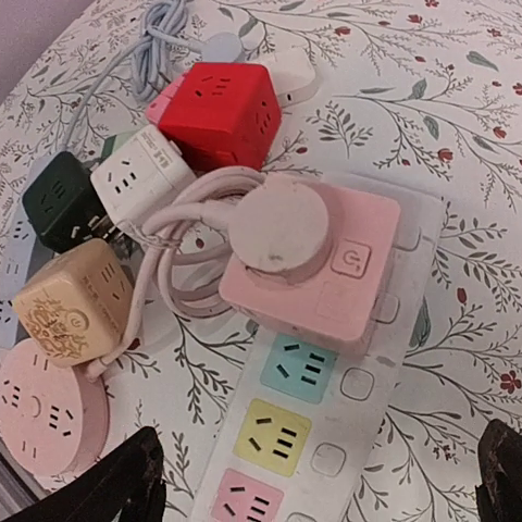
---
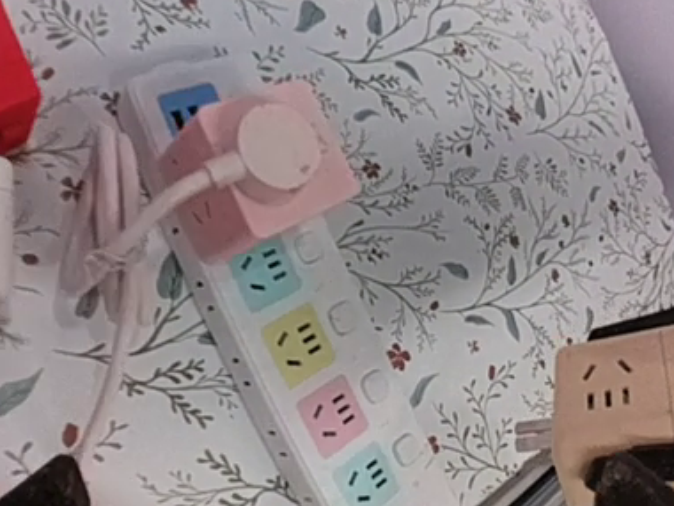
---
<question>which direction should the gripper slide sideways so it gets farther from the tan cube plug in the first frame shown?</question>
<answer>right</answer>
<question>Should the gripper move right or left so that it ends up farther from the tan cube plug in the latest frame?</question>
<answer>left</answer>
